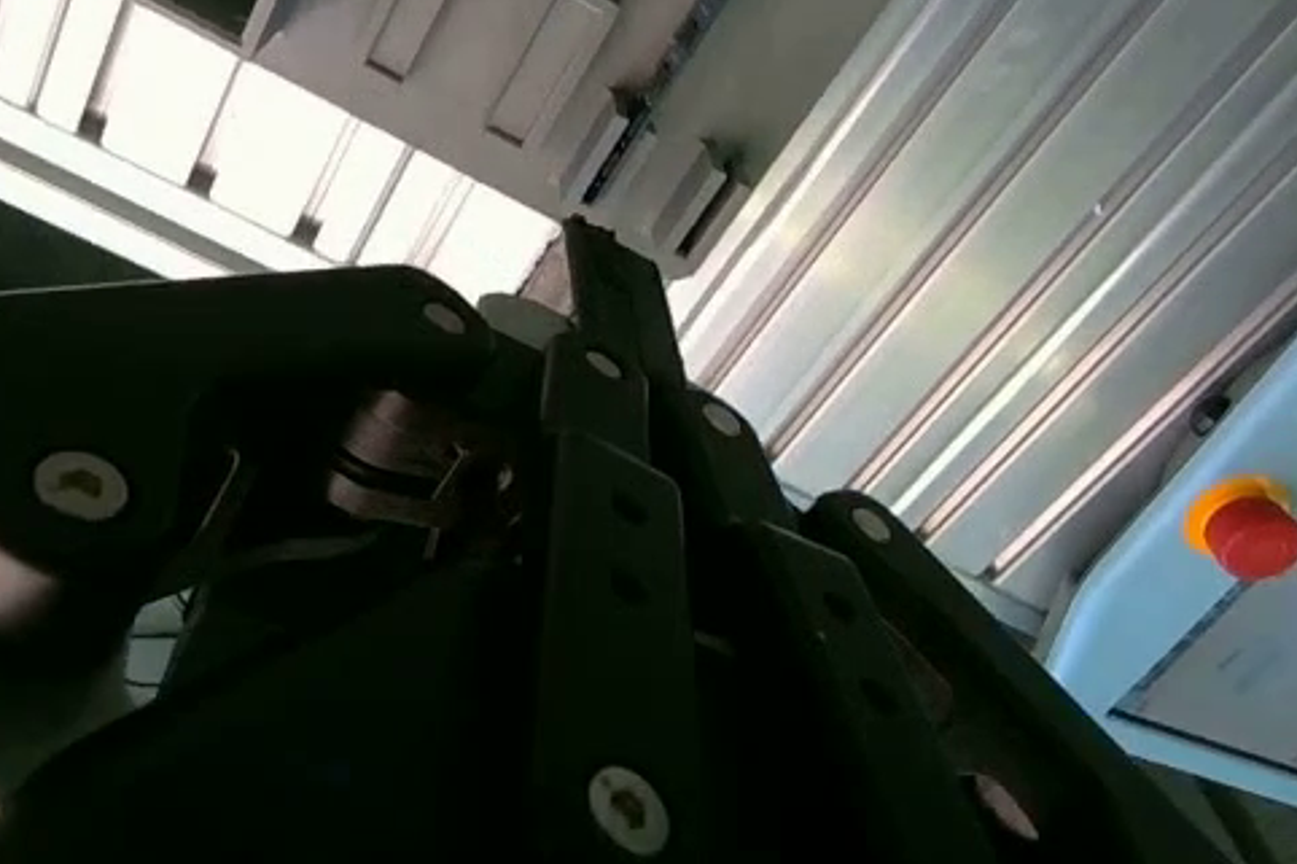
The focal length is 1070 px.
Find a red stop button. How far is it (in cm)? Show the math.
Location: (1255, 536)
Edge pixels: (1225, 568), (1284, 509)
Size in the image = √((1284 - 1225)² + (568 - 509)²) = 83 px
Real size ≈ 2.8 cm
Depth = focal length × real size / size in the image = 1070 × 2.8 / 83 = 36.1 cm
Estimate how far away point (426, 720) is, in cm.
7.6
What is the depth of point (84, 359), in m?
0.09
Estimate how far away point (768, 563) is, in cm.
10.2
